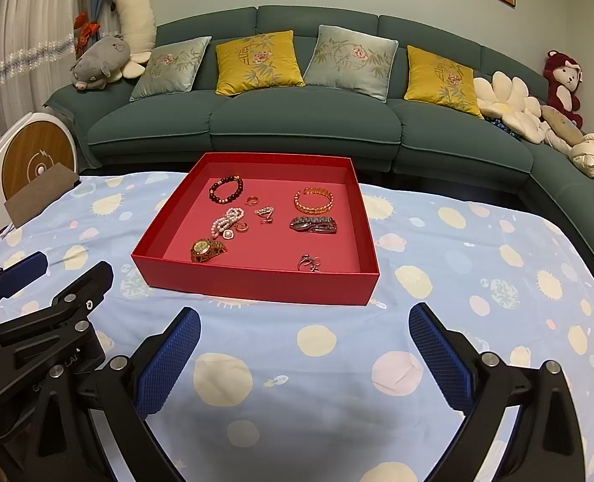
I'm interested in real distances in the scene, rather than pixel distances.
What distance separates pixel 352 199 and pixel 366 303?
16.4 centimetres

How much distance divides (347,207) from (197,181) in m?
0.229

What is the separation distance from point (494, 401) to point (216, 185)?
16.52 inches

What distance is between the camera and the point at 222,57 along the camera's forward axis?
1040 mm

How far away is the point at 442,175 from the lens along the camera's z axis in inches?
35.16

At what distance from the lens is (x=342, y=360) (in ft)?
0.672

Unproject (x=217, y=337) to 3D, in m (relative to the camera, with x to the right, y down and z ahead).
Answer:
(-0.072, 0.088, 0.217)

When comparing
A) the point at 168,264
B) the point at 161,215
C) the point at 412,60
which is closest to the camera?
the point at 168,264

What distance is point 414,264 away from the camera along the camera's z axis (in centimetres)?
28.8

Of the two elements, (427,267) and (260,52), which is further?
(260,52)

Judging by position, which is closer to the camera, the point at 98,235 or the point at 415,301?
the point at 415,301

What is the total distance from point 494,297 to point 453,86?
1.193 meters

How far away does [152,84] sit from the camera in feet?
3.397

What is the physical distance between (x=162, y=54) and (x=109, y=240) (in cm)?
135.2

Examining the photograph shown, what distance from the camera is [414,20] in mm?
1009

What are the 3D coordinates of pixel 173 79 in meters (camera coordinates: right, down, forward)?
(-0.638, -0.810, 1.025)

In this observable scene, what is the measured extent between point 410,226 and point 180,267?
294 mm

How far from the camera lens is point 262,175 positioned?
414mm

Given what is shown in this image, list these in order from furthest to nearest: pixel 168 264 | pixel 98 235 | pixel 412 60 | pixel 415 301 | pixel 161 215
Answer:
pixel 412 60 → pixel 98 235 → pixel 161 215 → pixel 415 301 → pixel 168 264

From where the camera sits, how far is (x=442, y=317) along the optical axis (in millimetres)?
232

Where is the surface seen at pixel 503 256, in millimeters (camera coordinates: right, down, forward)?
(305, 26, 296)

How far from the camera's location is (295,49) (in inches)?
42.99
